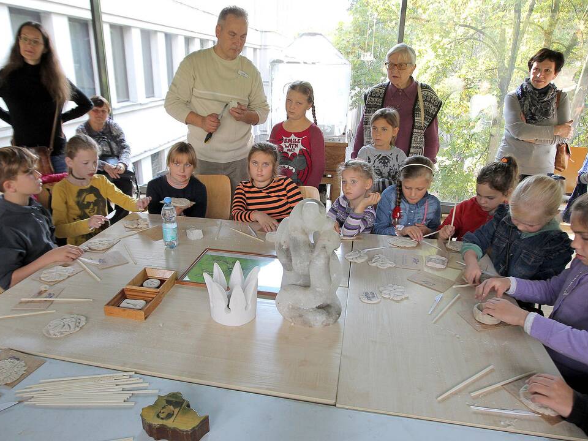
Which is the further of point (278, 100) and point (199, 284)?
point (278, 100)

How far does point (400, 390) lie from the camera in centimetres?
118

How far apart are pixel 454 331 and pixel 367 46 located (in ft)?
13.0

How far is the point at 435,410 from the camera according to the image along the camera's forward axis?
1114 mm

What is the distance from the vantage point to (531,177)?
183cm

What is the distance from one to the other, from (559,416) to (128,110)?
237 inches

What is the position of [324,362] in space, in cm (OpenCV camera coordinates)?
(10, 46, 128)

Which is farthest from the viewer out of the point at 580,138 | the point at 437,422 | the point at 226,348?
the point at 580,138

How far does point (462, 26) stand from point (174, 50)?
430 cm

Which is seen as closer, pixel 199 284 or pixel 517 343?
pixel 517 343

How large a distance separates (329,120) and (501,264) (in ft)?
10.5

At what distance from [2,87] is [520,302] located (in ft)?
12.6

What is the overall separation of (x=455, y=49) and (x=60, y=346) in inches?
183

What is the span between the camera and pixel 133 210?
275 centimetres

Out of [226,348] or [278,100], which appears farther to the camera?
[278,100]

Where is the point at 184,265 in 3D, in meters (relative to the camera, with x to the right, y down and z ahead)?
(-0.52, 0.22, 1.89)

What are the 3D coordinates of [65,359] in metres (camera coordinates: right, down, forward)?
(-0.74, 0.45, 1.28)

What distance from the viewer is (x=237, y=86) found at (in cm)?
313

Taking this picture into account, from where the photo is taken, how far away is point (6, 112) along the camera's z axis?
129 inches

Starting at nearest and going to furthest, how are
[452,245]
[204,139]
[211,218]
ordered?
[452,245] → [211,218] → [204,139]

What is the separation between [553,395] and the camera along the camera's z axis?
1.11 m

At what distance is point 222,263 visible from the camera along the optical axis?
1.91 metres

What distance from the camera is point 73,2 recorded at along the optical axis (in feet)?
16.2
